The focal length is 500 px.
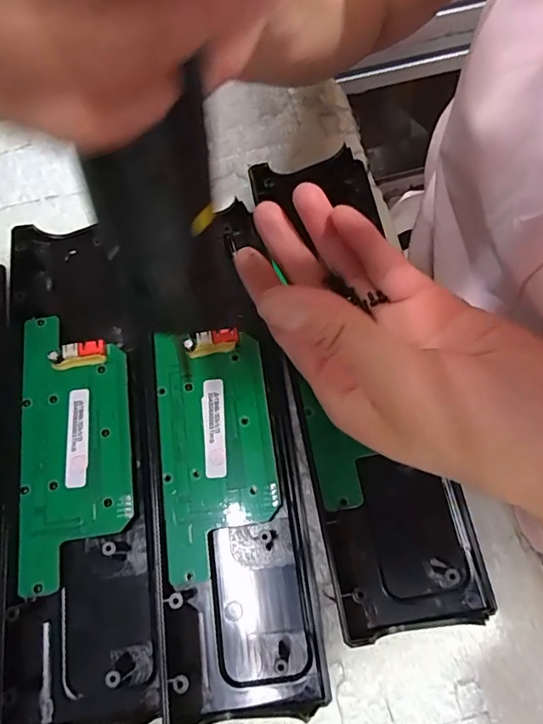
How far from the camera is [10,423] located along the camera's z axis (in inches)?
9.82

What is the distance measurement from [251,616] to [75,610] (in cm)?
8.2

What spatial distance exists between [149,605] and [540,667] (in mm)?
173

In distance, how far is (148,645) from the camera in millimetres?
219

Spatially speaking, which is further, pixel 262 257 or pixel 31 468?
pixel 31 468

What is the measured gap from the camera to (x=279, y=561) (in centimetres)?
23.0

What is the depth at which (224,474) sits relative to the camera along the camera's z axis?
9.26 inches

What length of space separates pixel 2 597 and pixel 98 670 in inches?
2.14

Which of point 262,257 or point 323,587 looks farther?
point 323,587

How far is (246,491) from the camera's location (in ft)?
0.762

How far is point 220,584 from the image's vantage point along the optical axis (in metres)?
0.228

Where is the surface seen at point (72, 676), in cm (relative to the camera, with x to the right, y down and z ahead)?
(-8.9, 14.0, 21.6)

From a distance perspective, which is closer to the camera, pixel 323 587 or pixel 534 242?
pixel 534 242

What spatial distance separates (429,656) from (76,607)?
6.33 inches

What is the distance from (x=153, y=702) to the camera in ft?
0.686

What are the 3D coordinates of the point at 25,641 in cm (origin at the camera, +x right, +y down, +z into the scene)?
(-11.0, 12.5, 21.7)

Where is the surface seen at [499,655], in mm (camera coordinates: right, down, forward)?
(99, 128, 216)

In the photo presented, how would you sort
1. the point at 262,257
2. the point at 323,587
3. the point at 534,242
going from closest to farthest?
1. the point at 534,242
2. the point at 262,257
3. the point at 323,587

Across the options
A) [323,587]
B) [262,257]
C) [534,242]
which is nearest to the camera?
[534,242]

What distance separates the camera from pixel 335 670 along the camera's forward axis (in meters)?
0.218

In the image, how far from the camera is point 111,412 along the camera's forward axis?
249mm

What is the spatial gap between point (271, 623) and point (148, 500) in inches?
3.13
